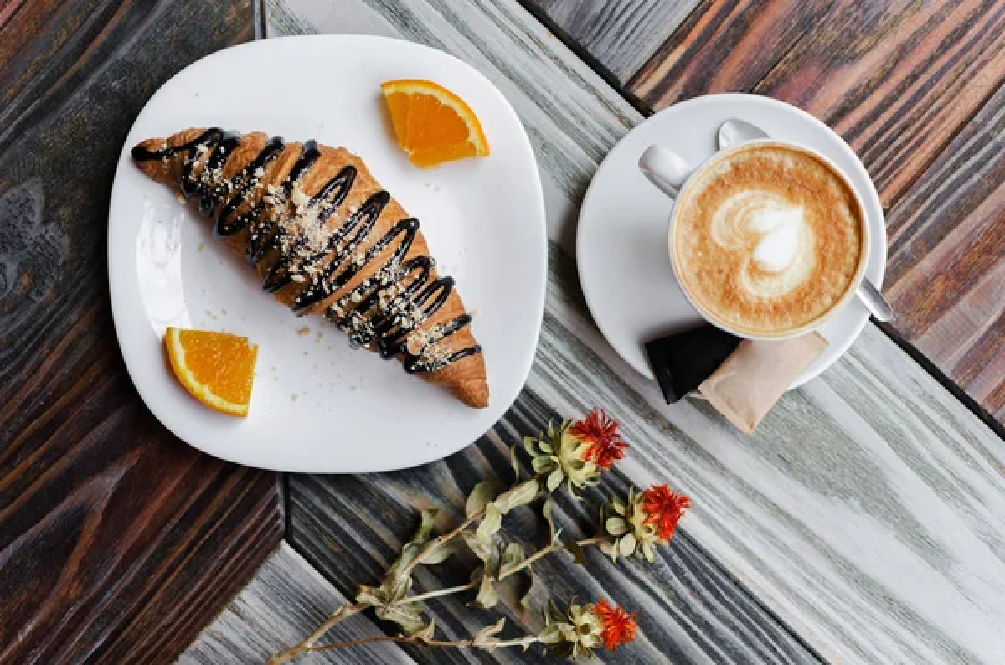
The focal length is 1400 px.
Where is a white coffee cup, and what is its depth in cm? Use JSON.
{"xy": [677, 188], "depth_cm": 63.1}
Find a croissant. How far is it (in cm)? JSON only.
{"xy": [327, 245], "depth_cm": 64.9}
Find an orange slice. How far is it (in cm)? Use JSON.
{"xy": [432, 123], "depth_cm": 66.6}
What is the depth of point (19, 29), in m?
0.69
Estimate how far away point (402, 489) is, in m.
0.71
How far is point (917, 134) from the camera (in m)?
0.70
